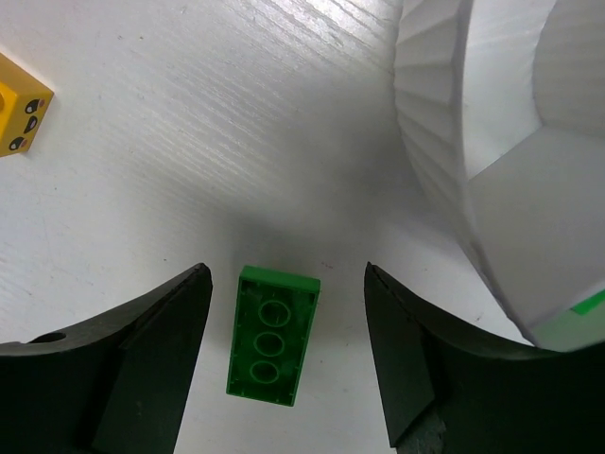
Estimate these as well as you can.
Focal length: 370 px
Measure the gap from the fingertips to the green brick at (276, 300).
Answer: 0.012 m
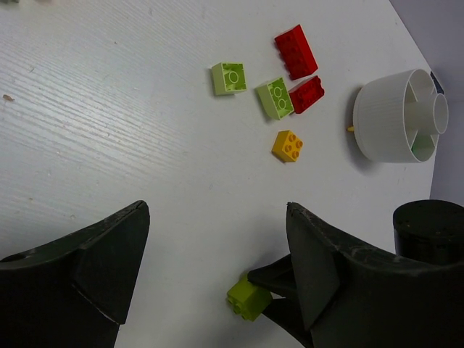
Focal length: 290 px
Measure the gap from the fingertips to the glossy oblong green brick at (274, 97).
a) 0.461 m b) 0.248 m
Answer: b
